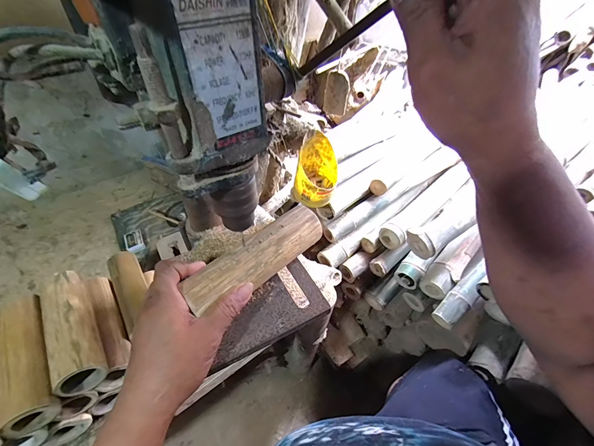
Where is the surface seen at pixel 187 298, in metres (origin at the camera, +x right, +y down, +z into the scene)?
(-0.102, 0.070, 0.273)

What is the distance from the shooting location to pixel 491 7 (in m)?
0.15

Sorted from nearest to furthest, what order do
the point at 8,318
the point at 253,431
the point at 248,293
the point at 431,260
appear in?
the point at 248,293 → the point at 8,318 → the point at 431,260 → the point at 253,431

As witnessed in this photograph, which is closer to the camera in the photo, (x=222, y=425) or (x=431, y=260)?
(x=431, y=260)

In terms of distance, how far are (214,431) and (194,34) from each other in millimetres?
1035

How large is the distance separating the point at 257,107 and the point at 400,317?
29.24 inches

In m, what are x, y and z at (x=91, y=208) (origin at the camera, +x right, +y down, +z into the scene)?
(-0.535, -0.039, 0.770)

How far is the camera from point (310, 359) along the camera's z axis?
87.2 centimetres

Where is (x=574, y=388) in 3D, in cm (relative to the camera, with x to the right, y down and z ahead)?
(23.2, 13.8, 24.6)

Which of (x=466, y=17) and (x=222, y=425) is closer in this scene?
(x=466, y=17)

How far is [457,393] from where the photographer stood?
54.8 cm

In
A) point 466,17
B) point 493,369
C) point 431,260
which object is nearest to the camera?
point 466,17

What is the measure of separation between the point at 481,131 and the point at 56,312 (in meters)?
0.52

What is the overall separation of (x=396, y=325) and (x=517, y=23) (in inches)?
31.21

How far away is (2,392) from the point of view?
13.52 inches

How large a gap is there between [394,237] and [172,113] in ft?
2.17

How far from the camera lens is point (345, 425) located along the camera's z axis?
0.36 metres

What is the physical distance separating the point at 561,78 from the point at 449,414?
1.72 meters

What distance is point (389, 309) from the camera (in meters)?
0.80

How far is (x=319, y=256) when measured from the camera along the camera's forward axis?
30.61 inches

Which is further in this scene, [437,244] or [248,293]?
[437,244]

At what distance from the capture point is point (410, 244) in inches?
26.10

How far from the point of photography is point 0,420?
327 mm
